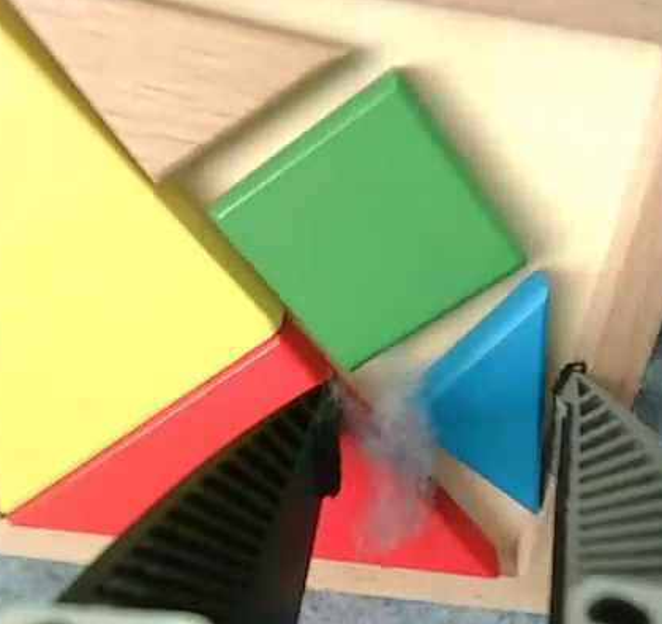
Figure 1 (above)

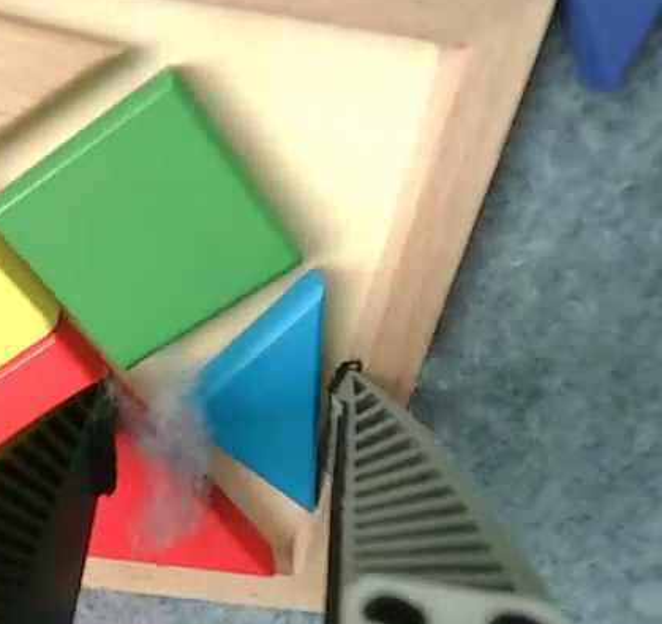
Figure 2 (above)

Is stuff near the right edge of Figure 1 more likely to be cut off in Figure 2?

No.

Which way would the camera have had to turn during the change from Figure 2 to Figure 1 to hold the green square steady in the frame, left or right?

Right.

